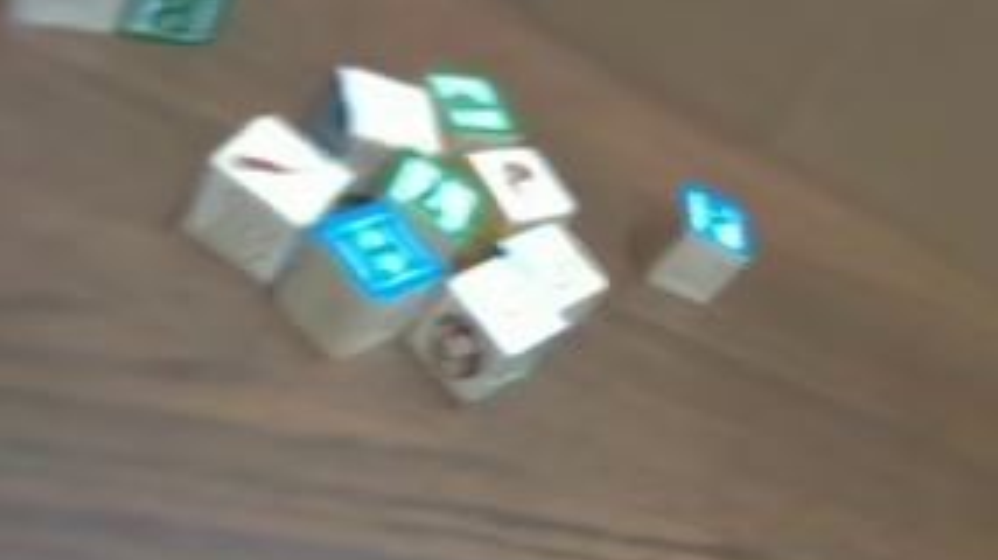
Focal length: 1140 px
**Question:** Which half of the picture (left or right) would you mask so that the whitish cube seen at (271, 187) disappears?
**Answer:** left

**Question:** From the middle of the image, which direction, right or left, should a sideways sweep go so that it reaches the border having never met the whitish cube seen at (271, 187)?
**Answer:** right

